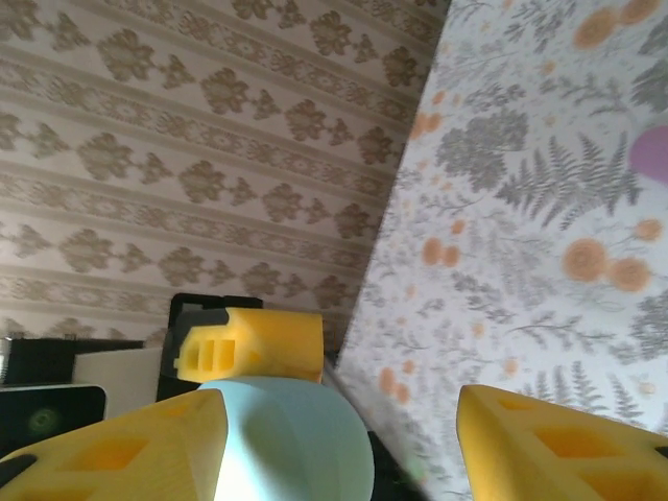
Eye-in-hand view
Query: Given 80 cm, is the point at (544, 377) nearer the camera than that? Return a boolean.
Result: true
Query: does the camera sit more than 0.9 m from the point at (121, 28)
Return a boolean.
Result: false
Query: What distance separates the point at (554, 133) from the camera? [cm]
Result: 43
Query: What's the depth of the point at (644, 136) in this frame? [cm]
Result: 33
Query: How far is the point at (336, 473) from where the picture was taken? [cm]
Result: 9
